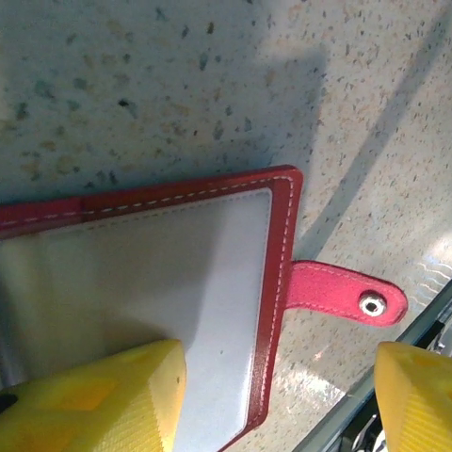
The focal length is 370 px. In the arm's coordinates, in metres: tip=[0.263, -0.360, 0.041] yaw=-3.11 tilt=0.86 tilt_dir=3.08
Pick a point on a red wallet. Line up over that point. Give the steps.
Red wallet: at (208, 273)
Going straight down, the gripper lands at: (225, 321)
Gap right in the picture: about -0.003 m
Gap up in the picture: about 0.018 m
Picture right, in the arm's axes = (cos(yaw), sin(yaw)) = (cos(-3.11), sin(-3.11)) = (-1.000, -0.032)
Picture up, in the arm's axes = (-sin(yaw), cos(yaw)) = (0.032, -1.000)
Move = gap right * picture right + gap up * picture up = -0.003 * (-1.000, -0.032) + 0.018 * (0.032, -1.000) = (0.004, -0.018) m
Target = tip + move = (0.263, -0.360) + (0.004, -0.018) = (0.267, -0.378) m
Distance to move = sqrt(0.004^2 + (-0.018)^2) = 0.018 m
Lined up before the move (within 0.02 m)? 0.018 < 0.02, so yes
